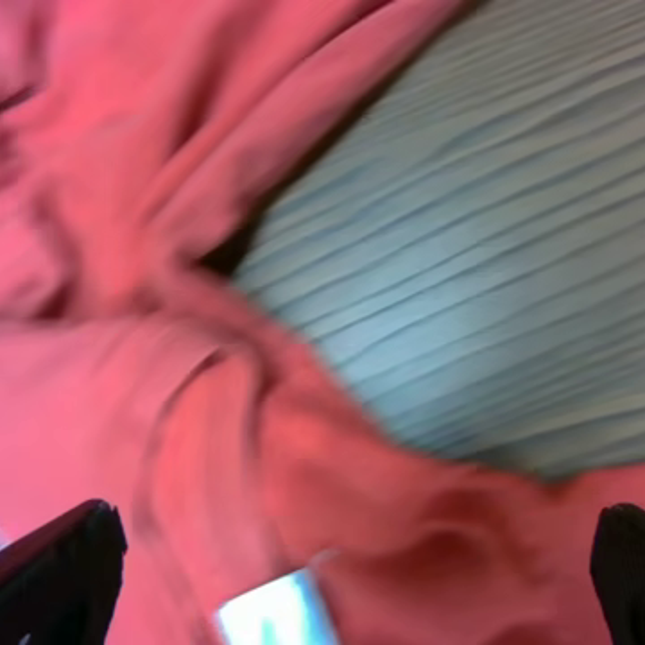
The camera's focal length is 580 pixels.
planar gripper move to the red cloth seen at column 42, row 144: left 14.4 cm and up 3.5 cm
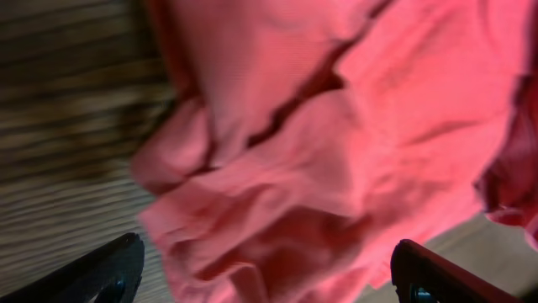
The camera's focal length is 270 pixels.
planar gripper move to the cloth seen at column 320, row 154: right 2.0 cm and up 2.7 cm
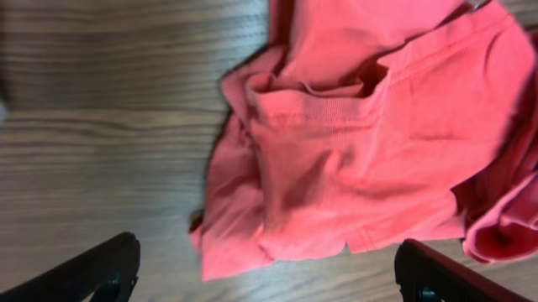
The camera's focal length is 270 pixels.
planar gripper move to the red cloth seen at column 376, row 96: right 6.6 cm and up 2.9 cm
